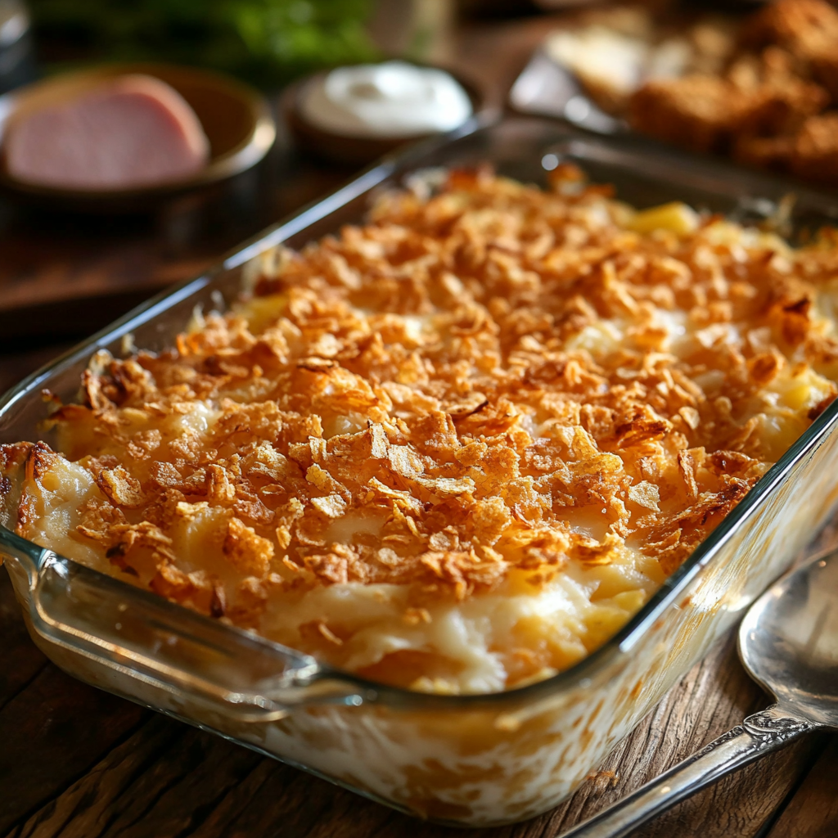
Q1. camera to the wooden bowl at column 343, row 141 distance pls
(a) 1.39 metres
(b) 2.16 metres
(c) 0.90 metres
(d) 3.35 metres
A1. (c)

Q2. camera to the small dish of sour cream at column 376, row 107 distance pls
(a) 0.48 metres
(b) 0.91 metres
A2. (b)

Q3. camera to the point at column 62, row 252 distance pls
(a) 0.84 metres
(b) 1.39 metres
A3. (a)

